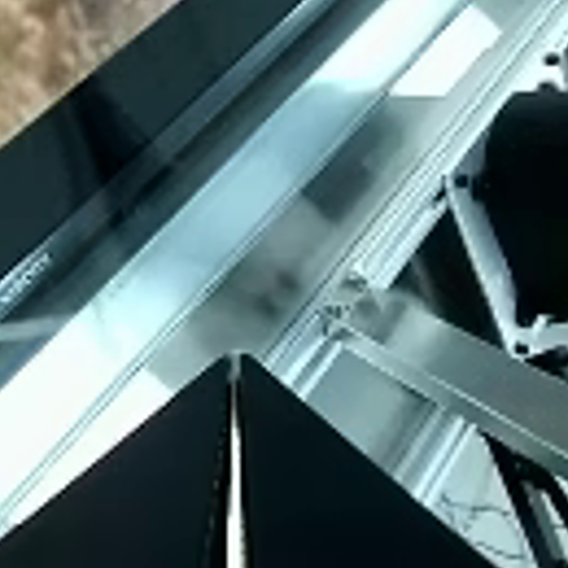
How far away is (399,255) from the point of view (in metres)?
0.559

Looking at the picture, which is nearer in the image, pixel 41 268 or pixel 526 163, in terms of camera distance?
pixel 41 268

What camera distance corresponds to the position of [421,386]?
465mm

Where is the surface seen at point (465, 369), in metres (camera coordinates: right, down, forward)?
(0.077, 0.036, 0.452)

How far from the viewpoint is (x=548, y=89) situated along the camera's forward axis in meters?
0.662

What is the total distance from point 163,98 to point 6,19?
95mm

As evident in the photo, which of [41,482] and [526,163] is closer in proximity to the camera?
[41,482]

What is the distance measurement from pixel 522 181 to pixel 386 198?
8.2 centimetres

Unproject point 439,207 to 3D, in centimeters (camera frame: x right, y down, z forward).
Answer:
(8.6, -4.3, 58.6)

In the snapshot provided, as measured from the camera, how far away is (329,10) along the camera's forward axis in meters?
0.541

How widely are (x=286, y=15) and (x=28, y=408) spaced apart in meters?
0.233

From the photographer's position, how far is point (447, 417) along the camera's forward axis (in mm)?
630

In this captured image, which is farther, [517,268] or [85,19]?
[517,268]

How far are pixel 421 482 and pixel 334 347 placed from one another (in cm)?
12.9

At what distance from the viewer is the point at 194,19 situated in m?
0.462

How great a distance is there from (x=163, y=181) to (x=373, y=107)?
0.146 meters

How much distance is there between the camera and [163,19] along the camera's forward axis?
450 mm

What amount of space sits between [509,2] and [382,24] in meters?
0.139

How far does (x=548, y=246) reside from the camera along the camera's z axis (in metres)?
0.606

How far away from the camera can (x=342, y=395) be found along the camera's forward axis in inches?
21.93

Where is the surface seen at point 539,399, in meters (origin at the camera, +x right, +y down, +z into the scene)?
(0.101, 0.046, 0.424)
